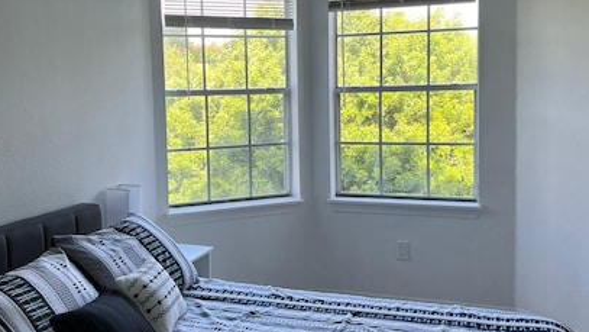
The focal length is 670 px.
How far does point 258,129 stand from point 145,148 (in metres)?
0.78

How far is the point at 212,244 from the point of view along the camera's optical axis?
163 inches

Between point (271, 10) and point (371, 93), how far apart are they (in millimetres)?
826

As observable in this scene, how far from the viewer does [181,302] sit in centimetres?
264

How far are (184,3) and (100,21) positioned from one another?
0.65 m

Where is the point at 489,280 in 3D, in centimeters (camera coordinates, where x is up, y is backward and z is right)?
(-70, -423, 119)

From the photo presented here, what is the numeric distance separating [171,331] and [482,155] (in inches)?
95.5

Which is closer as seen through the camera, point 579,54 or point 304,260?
point 579,54

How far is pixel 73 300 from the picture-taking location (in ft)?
7.49

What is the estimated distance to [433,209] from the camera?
424cm

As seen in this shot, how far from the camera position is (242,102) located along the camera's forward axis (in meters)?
4.18

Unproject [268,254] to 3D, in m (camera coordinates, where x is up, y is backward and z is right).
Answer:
(-0.57, -4.35, -0.17)

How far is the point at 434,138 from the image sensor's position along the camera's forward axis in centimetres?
423

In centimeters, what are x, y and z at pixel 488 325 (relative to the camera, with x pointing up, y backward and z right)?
(-58, -254, 71)

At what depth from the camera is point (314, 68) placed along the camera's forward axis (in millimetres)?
4332

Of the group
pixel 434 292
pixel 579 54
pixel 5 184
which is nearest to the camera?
pixel 5 184

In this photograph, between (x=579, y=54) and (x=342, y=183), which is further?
(x=342, y=183)

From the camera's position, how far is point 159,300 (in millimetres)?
2444

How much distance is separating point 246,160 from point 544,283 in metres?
1.90

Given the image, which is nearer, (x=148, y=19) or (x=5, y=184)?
(x=5, y=184)

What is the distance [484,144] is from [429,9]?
2.91 feet

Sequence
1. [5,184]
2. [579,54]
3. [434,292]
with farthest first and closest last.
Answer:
1. [434,292]
2. [579,54]
3. [5,184]

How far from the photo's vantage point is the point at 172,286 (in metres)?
2.61
